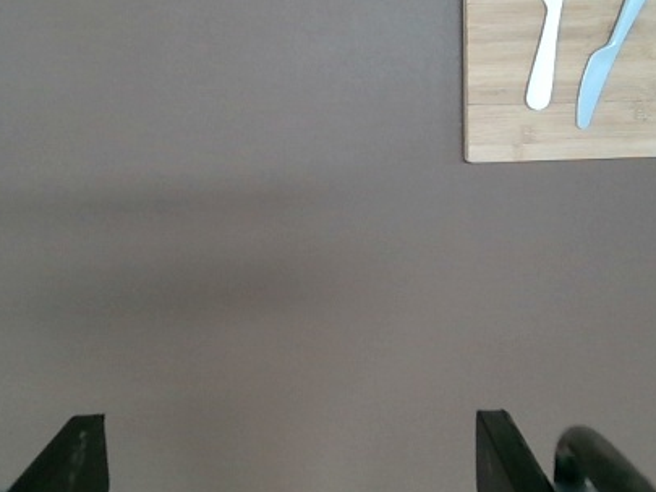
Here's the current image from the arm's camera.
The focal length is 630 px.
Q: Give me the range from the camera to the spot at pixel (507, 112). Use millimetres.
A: About 587 millimetres.
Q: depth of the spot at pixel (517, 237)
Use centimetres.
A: Depth: 62.8 centimetres.
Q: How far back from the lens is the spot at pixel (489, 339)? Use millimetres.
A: The depth is 653 millimetres.
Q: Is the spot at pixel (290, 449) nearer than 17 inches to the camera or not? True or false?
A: False.
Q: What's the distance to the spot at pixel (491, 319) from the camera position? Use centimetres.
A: Estimated at 64.8 centimetres.
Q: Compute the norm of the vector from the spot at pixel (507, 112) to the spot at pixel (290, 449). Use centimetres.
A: It comes to 41.1 centimetres.
